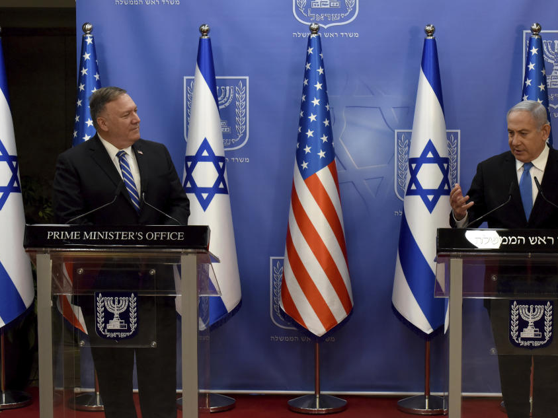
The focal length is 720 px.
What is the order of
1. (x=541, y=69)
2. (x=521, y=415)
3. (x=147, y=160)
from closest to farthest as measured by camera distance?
1. (x=521, y=415)
2. (x=147, y=160)
3. (x=541, y=69)

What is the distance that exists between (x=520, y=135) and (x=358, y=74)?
1522mm

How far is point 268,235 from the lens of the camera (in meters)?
4.60

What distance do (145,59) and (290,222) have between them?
1.40m

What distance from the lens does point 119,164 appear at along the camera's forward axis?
10.5 feet

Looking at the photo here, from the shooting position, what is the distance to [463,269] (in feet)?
8.24

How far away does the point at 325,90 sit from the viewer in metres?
4.31

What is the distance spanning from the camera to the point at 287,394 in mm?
4606

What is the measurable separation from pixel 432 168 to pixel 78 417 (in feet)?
8.05

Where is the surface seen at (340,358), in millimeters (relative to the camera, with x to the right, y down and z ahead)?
(393, 951, 4580)

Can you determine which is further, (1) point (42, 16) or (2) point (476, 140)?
(1) point (42, 16)

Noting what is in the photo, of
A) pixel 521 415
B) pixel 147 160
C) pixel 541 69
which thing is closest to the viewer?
pixel 521 415

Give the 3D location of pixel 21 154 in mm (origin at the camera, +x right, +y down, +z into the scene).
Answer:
(-2364, -504, 6659)

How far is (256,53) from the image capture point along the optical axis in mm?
4546

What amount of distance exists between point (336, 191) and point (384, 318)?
35.6 inches

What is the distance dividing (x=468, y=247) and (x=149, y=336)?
1162 mm

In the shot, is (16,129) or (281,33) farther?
(16,129)

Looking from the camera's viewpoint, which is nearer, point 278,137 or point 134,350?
point 134,350

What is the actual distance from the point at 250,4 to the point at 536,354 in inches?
116

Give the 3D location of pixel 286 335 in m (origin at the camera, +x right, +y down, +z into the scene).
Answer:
(0.05, 0.81, 4.62)

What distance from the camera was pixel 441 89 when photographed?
4.26m

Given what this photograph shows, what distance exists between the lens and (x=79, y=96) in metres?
4.39

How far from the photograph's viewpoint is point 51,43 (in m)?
6.58
